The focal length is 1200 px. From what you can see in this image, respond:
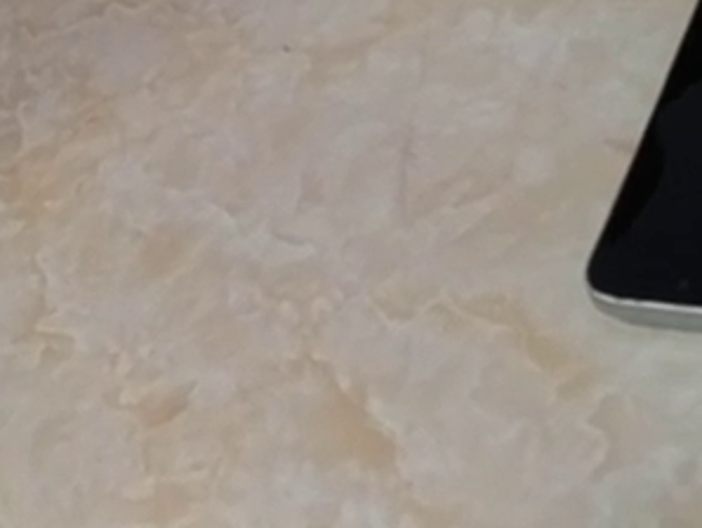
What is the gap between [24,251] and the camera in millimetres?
449

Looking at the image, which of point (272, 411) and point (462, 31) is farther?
point (462, 31)

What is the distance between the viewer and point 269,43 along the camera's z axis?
47.4 cm

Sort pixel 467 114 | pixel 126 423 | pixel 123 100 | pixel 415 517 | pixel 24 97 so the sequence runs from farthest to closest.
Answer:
pixel 24 97 → pixel 123 100 → pixel 467 114 → pixel 126 423 → pixel 415 517

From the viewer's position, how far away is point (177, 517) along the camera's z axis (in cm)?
33.0

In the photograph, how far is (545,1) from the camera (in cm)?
41.8

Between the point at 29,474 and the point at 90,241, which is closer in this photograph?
the point at 29,474

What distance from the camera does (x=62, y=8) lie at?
0.583m

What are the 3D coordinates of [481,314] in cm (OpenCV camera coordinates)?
(3.6, 1.4, 33.4)

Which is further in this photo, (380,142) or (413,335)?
(380,142)

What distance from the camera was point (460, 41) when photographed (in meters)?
0.423

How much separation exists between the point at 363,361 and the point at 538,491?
0.235ft

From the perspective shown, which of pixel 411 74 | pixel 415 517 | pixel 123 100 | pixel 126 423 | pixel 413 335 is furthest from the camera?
pixel 123 100

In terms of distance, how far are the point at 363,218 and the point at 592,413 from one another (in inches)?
4.46

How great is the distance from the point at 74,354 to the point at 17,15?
27.2 centimetres

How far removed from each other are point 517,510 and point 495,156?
12.7cm

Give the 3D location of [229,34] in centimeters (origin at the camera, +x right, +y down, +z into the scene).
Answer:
(-5.0, -9.6, 49.4)

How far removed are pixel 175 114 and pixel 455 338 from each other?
186mm

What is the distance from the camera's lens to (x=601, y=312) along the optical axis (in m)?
0.315

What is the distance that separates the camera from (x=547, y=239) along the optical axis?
13.50 inches

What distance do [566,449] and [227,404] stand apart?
0.347ft

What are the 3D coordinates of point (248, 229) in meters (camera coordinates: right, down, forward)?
(-0.034, -0.011, 0.401)

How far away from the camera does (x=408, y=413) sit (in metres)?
0.321
